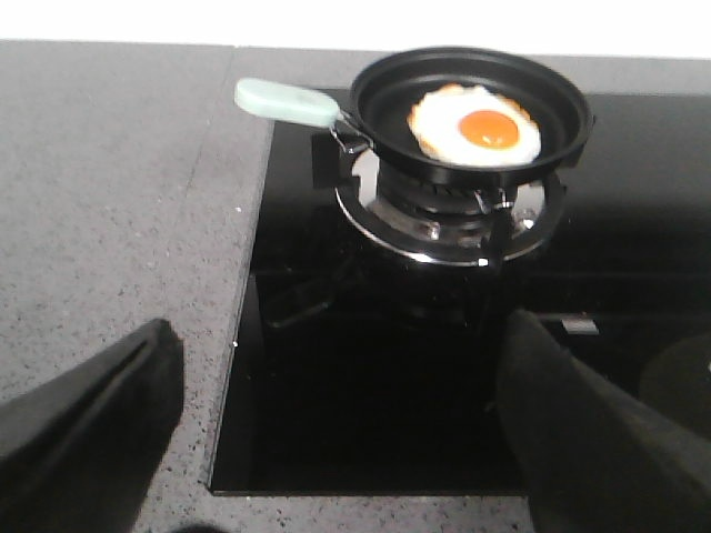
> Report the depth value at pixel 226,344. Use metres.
0.33
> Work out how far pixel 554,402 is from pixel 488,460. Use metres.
0.21
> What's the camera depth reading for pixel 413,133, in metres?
0.38
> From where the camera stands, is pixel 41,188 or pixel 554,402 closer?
pixel 554,402
